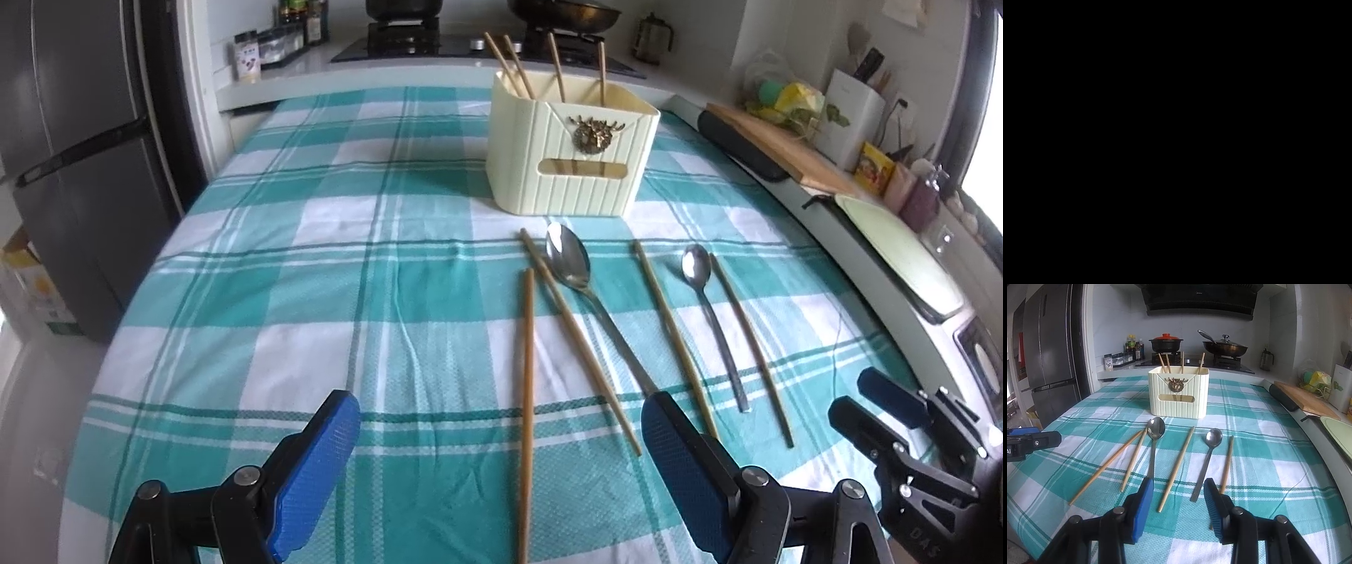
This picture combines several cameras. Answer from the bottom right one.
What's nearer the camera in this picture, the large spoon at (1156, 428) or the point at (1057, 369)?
The large spoon at (1156, 428) is closest.
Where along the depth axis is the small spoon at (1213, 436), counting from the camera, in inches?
Close to 12.8 in.
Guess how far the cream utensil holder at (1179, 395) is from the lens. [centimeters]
Roughly 39.8 cm from the viewpoint.
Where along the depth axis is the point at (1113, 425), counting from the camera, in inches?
Its depth is about 15.6 in.
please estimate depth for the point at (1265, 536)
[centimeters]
I'd say 5.3 cm.
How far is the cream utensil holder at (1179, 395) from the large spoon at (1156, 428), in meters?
Estimated: 0.108 m.
